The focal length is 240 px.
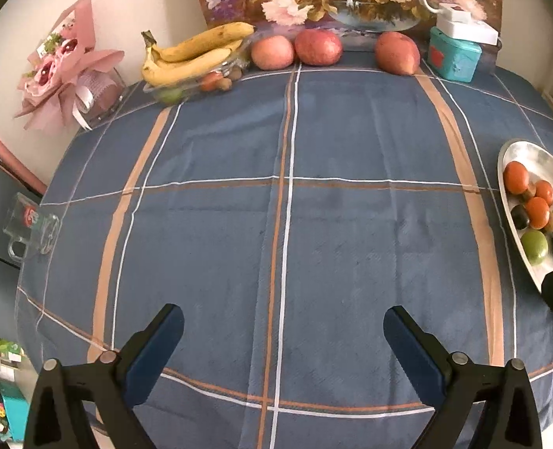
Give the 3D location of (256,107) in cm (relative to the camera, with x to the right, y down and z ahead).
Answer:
(-2.8, -16.3, 30.8)

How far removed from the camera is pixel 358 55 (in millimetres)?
340

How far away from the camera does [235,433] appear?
0.477 ft

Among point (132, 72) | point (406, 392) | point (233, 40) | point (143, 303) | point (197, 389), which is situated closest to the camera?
point (406, 392)

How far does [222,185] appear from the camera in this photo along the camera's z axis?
261 millimetres

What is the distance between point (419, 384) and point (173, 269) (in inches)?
9.03

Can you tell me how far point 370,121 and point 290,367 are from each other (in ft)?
0.908

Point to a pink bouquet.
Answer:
(62, 73)

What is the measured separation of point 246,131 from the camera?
29.2 centimetres

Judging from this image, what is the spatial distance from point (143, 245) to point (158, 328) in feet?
0.668

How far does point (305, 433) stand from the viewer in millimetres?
138

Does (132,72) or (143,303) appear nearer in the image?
(143,303)

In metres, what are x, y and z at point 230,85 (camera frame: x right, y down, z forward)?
(-0.076, -0.227, 0.341)

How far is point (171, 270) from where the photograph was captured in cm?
22.9

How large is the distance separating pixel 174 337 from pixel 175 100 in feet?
1.323

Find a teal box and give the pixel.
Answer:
(453, 57)

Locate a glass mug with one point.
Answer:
[32, 229]

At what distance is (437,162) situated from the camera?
0.718 feet

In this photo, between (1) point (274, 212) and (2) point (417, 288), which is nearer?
(2) point (417, 288)

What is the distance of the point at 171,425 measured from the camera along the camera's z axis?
6.05 inches
